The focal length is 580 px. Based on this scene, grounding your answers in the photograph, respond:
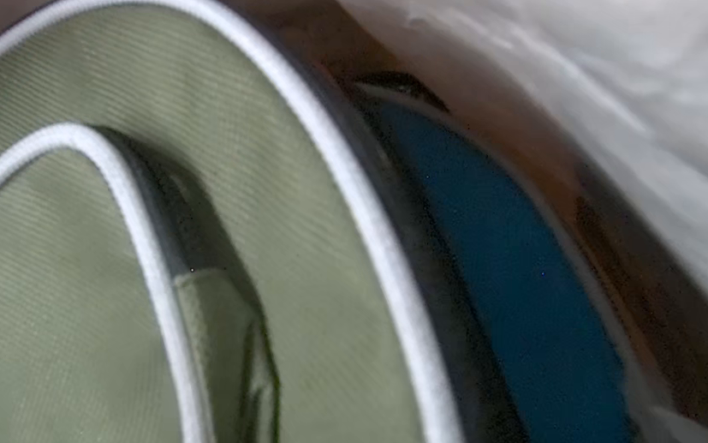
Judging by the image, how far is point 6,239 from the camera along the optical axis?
0.105 metres

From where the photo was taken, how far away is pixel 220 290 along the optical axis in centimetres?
9.0

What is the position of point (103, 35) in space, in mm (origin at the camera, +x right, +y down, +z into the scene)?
(-48, -33, 102)

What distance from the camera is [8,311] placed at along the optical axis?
105 millimetres

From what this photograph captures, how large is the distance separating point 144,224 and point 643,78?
7.0 cm

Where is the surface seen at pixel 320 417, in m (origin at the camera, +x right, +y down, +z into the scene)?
(-0.006, 0.027, 0.085)

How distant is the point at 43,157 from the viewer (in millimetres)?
100

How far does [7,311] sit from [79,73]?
0.047 m

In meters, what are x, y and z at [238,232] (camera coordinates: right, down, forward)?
(-0.020, 0.002, 0.093)

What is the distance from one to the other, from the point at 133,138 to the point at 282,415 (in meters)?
0.053

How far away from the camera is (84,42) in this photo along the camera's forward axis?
103 mm

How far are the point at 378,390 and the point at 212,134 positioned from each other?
47mm

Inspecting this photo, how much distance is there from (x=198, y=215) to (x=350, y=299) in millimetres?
31

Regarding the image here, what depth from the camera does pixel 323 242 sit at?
0.085m

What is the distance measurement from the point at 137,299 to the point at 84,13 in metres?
0.053

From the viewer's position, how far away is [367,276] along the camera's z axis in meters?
0.081

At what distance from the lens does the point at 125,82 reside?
10.1cm

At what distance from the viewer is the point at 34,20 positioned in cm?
10.7
